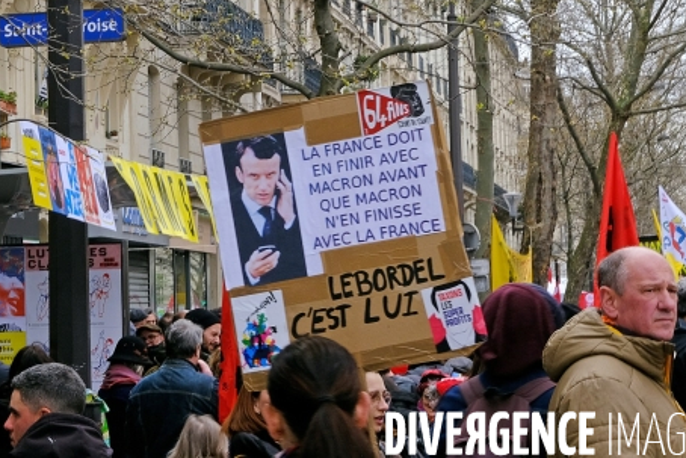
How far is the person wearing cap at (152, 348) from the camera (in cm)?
1122.7
